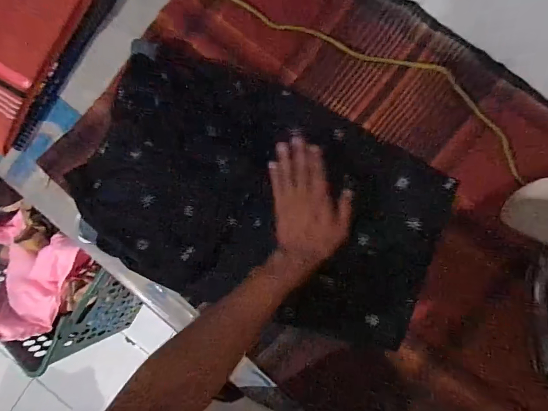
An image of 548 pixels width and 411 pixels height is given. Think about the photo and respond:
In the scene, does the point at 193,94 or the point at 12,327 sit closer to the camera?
the point at 193,94

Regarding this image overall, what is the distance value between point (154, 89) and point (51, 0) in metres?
0.267

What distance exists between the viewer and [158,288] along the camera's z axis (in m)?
0.583

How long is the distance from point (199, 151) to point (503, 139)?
47.8 cm

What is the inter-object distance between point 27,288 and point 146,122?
710 mm

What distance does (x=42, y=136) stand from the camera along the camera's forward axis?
60.6 cm

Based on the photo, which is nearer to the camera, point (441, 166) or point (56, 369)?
point (441, 166)

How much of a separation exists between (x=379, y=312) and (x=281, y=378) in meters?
0.190

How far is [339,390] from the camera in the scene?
0.534 m

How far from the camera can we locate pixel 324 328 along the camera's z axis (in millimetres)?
551

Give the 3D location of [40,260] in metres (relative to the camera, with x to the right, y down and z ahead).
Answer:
(-0.606, 0.142, 0.889)

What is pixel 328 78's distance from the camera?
554 mm

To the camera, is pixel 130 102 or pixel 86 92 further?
pixel 86 92

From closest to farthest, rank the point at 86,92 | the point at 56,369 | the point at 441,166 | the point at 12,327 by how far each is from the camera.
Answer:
1. the point at 441,166
2. the point at 86,92
3. the point at 12,327
4. the point at 56,369

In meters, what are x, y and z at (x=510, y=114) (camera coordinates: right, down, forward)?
(0.364, -0.140, 0.517)

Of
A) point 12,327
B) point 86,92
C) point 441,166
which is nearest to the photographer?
point 441,166

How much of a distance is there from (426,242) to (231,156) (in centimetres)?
34.2

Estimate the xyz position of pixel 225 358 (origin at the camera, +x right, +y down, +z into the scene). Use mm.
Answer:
(-58, 185, 411)

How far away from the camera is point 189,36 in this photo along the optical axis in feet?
1.872

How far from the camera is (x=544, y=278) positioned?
1.632 ft

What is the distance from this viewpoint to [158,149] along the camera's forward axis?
0.551m

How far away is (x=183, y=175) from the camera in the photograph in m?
0.549

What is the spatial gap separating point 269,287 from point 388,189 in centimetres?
25.6
